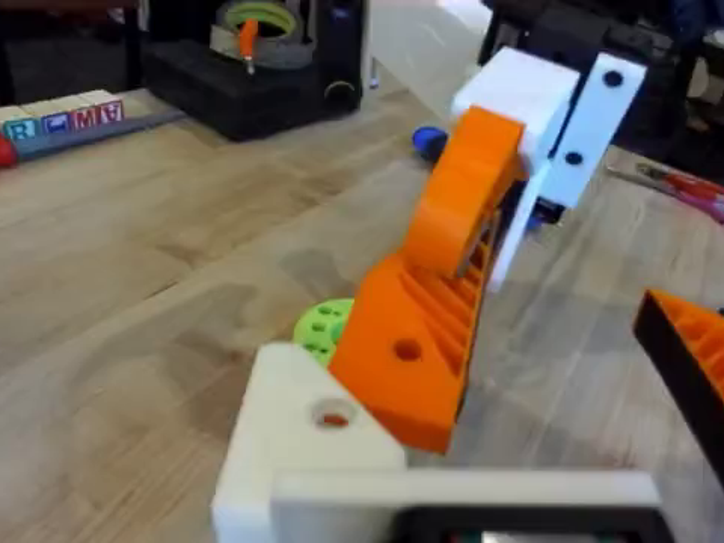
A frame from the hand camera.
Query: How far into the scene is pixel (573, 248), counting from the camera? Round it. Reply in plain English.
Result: Measured from the camera, pixel (573, 248) is 23 in away.
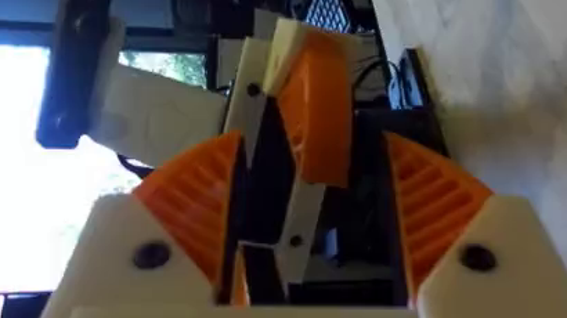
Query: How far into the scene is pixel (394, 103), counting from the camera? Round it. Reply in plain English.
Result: Measured from the camera, pixel (394, 103) is 21 in away.
